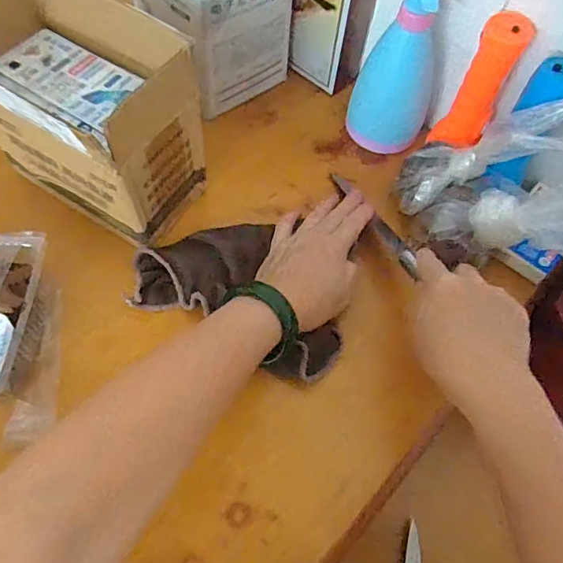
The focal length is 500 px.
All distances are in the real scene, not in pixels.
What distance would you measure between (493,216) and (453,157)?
79mm

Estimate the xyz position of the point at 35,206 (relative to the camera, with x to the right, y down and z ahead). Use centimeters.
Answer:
(-24.2, -7.4, 49.7)

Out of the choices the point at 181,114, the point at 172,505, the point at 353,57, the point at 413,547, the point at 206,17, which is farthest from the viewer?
the point at 353,57

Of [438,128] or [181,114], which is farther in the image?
[438,128]

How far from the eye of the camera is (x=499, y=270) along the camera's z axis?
49.7 centimetres

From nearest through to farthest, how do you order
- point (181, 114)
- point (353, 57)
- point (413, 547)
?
point (181, 114)
point (413, 547)
point (353, 57)

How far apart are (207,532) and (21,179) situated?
376mm

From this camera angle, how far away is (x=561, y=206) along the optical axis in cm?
39.8

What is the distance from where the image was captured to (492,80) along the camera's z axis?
0.44 metres

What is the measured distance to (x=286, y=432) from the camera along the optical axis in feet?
1.32

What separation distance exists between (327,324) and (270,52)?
0.31 m

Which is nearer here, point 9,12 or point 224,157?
point 9,12

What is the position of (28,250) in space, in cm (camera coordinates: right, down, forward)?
(-20.4, -2.5, 40.7)

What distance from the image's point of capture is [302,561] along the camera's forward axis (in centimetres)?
35.6

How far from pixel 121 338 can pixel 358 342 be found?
0.673 ft

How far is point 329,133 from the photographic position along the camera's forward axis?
22.44 inches

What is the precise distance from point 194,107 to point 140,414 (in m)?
0.26

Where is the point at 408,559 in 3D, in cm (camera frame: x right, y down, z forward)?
(13.0, 28.5, 50.7)

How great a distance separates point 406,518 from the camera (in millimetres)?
524

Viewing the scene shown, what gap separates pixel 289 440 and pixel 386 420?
0.264 ft

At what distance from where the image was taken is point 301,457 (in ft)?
1.29

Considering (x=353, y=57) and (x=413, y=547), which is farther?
(x=353, y=57)

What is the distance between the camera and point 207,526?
365mm
